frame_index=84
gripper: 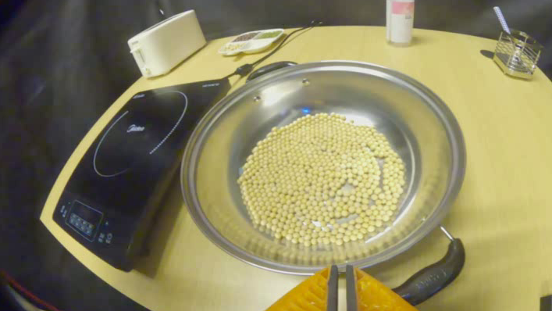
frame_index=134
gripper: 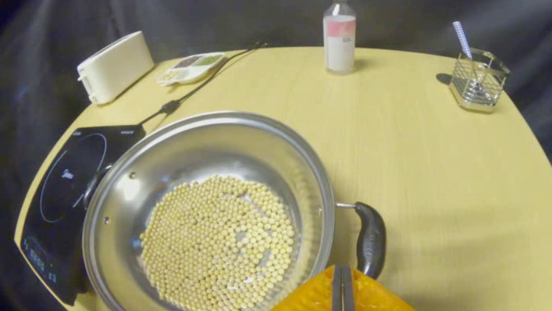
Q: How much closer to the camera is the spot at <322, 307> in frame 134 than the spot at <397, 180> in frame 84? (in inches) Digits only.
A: 6.3
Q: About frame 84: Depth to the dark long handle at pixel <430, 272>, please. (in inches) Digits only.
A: 6.3
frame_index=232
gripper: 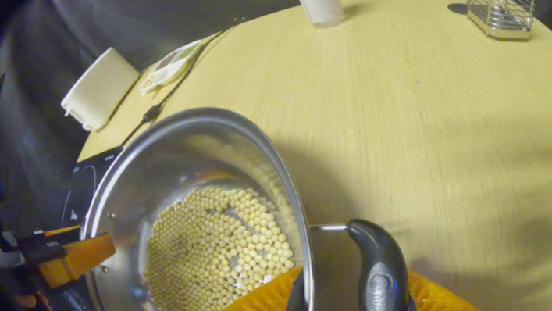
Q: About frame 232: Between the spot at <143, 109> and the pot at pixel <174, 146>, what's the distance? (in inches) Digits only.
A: 13.6
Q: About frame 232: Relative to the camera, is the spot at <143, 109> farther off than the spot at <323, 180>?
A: yep
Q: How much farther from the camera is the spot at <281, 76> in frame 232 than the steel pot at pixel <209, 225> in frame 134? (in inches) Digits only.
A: 1.8
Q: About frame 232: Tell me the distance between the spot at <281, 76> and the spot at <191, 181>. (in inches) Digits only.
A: 7.4
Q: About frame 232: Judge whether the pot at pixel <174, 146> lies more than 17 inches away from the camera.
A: nope
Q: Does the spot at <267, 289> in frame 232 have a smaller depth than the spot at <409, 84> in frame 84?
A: yep
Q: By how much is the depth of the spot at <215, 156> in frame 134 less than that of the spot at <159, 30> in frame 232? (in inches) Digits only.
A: 11.6
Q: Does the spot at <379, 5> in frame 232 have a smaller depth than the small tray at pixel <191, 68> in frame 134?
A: yep
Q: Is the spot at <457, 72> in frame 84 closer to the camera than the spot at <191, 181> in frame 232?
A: nope
